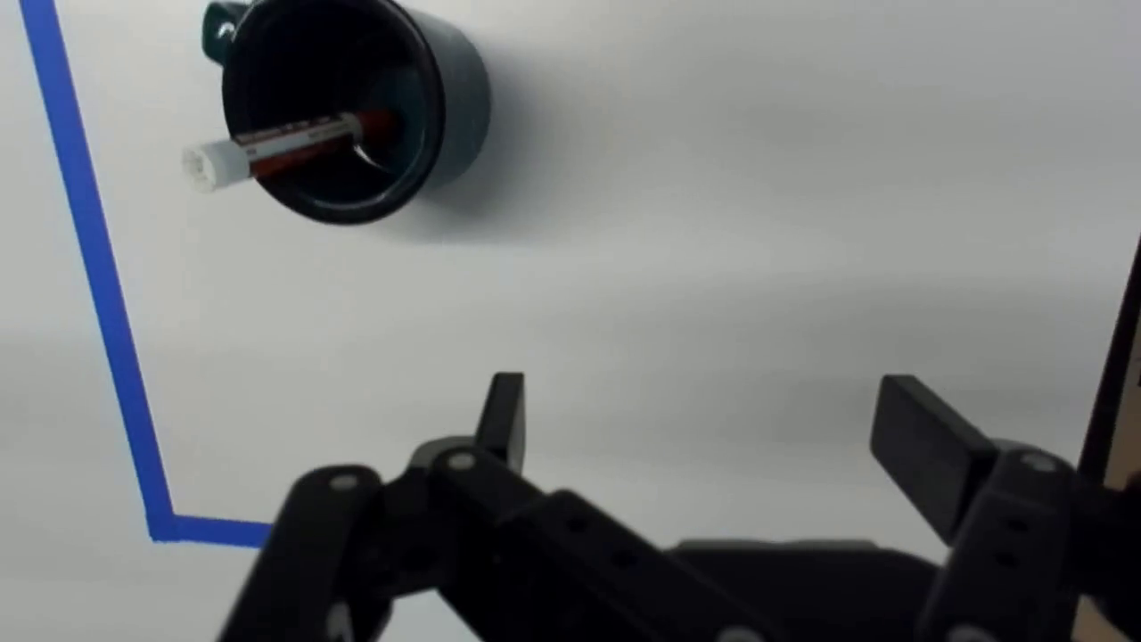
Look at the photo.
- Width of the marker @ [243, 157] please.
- 18 millimetres
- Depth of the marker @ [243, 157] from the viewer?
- 268 millimetres
